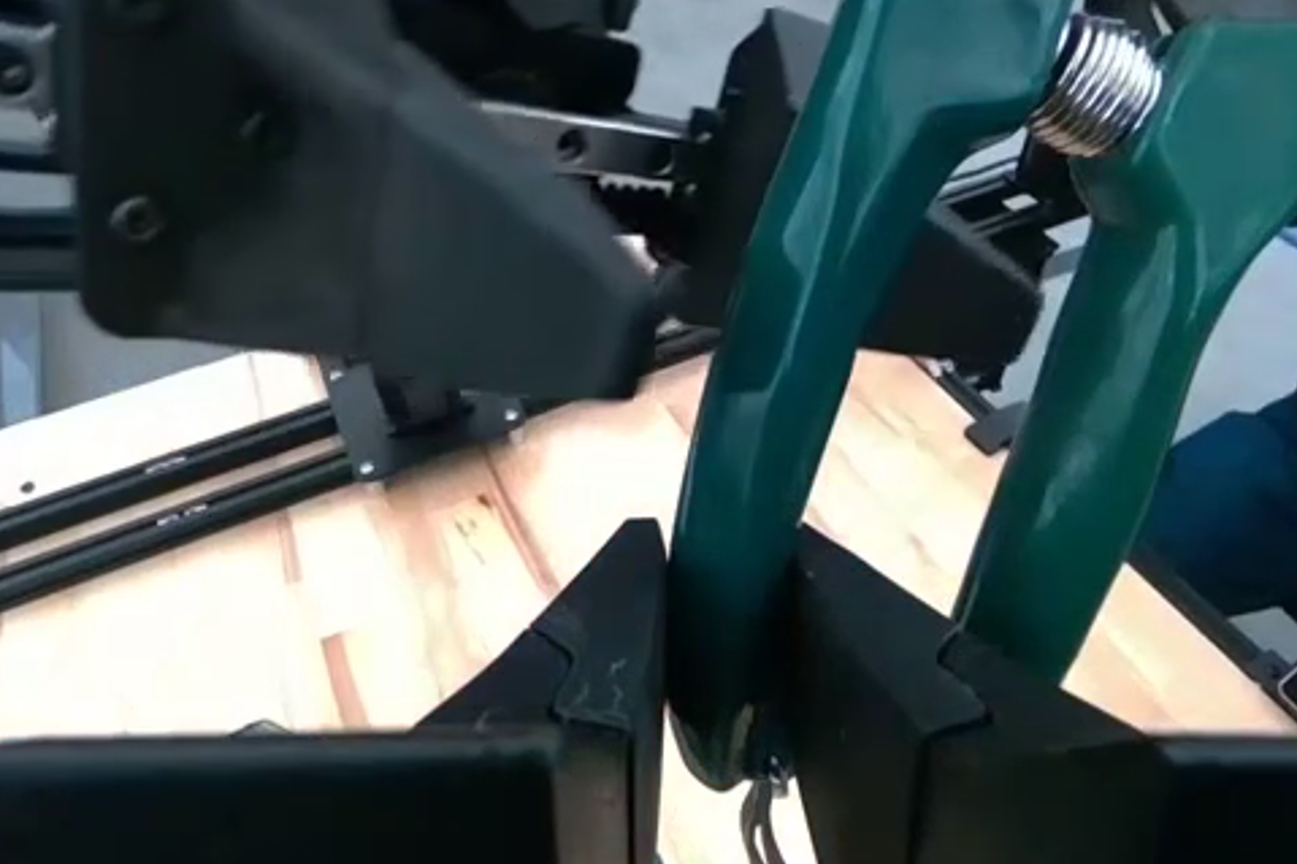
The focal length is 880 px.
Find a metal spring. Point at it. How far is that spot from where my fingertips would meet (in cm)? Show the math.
Where the fingertips would meet: at (722, 570), depth ≈ 11.0 cm
Metal spring: at (1106, 85), depth ≈ 8.1 cm
Ahead = object depth − fingertip depth = 8.1 − 11.0 = -2.9 cm
Right of the fingertips ≈ 3.3 cm
Down from the fingertips ≈ -5.0 cm
Total distance = √(ahead² + right² + down²) = √((-2.9)² + 3.3² + (-5.0)²) = 6.7 cm
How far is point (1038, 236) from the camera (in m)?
0.799
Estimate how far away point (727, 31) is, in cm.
330.6
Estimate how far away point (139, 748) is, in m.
0.037
